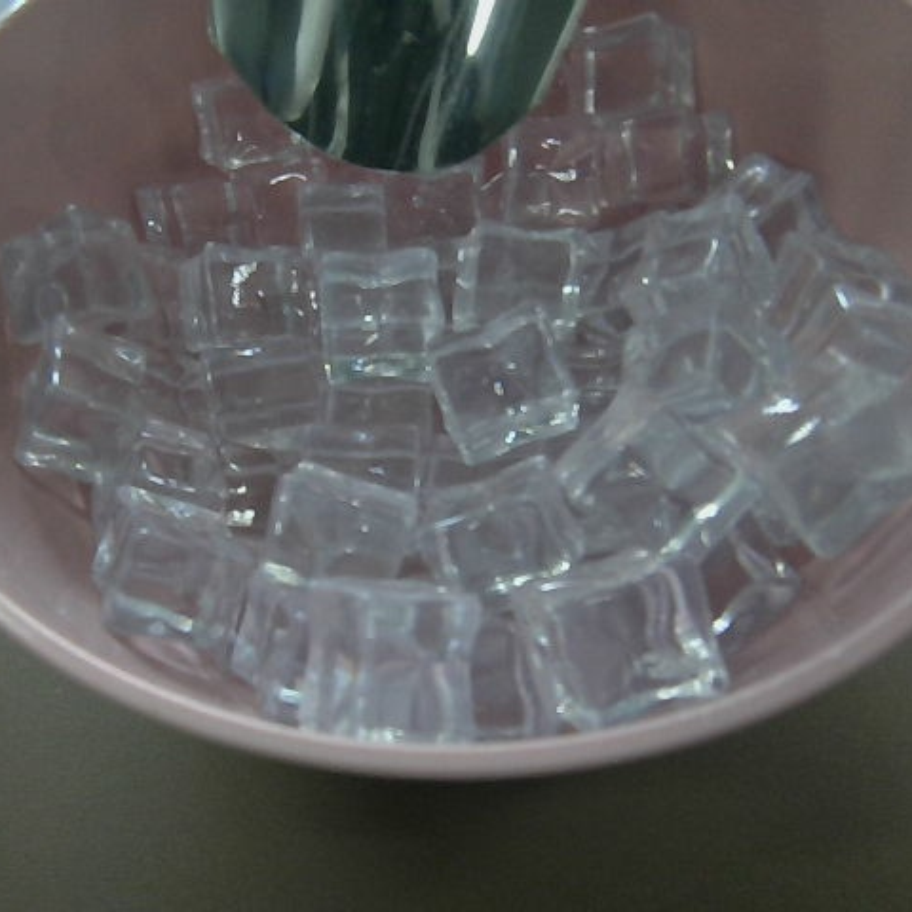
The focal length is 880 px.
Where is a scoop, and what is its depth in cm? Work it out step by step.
Pixel: (394, 84)
Edges: (249, 86), (548, 86)
Size in pixels = 548 − 249 = 299 px
Real size ≈ 5.5 cm
Depth = focal length × real size ÷ size in pixels = 880 × 5.5 ÷ 299 = 16.2 cm
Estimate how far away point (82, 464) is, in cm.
17.4
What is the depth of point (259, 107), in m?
0.21
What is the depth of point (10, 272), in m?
0.18
